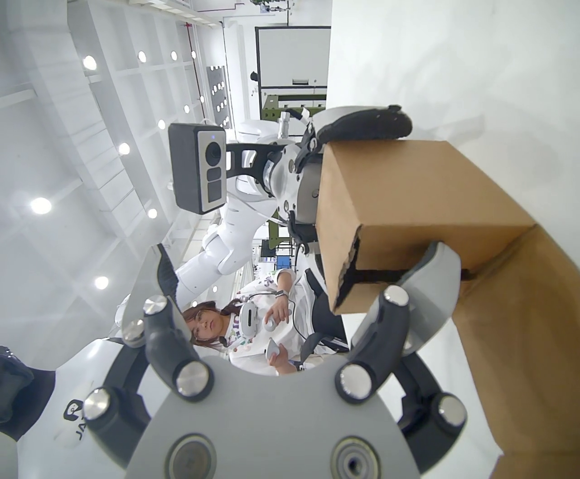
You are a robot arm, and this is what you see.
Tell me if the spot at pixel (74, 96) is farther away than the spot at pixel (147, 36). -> No
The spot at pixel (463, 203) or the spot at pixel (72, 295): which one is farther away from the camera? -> spot at pixel (72, 295)
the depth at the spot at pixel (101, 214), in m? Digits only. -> 4.11
